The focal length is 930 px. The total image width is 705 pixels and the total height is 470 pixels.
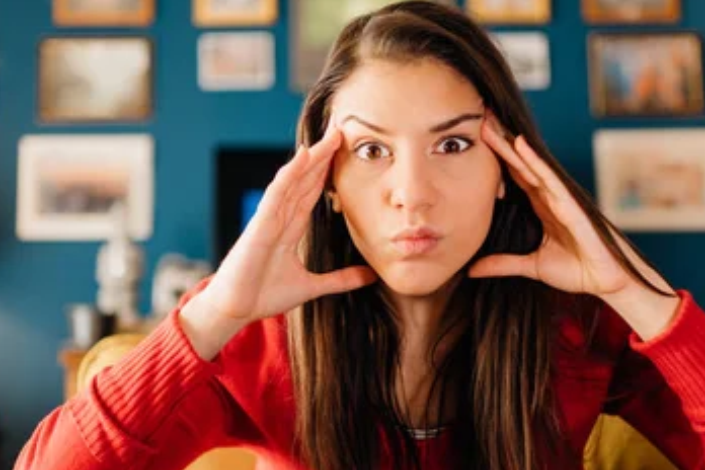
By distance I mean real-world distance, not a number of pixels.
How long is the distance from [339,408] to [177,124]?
7.08 ft

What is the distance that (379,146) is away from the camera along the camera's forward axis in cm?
107

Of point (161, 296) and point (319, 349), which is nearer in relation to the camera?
point (319, 349)

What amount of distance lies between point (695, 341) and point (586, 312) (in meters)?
0.20

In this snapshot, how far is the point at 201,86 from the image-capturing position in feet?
10.3

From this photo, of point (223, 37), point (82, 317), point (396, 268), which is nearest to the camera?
point (396, 268)

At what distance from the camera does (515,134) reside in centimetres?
112

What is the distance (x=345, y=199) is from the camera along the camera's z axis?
1085mm

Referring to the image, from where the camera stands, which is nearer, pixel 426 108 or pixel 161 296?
pixel 426 108

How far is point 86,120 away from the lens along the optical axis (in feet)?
10.2

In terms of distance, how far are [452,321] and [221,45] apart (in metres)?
2.17

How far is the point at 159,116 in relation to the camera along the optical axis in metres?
3.12

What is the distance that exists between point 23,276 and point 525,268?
2.30 meters

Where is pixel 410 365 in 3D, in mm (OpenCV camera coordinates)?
(75, 169, 1188)

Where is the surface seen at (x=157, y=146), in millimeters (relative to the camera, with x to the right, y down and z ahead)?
(-642, -288, 3099)

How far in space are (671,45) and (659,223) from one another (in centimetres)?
61

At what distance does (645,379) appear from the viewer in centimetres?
118

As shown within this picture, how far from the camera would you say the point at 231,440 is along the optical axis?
1.16m

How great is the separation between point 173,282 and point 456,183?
5.91ft

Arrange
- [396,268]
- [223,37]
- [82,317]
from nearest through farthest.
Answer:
[396,268] < [82,317] < [223,37]

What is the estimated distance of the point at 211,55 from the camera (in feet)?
10.3

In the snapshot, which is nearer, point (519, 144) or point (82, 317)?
point (519, 144)

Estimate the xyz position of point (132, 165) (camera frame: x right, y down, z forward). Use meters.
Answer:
(-0.72, -0.23, 3.09)
